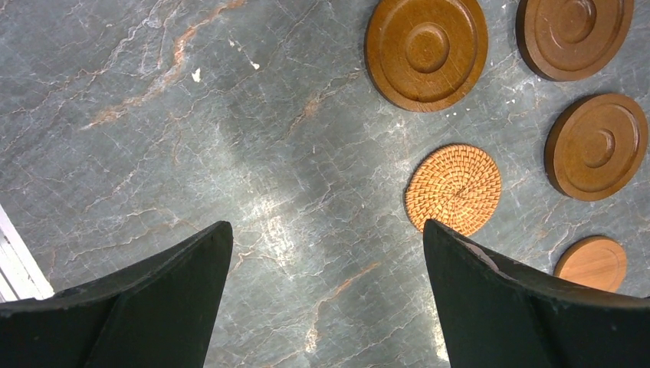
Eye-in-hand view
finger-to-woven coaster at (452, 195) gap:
21.3cm
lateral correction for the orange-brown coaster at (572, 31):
Right
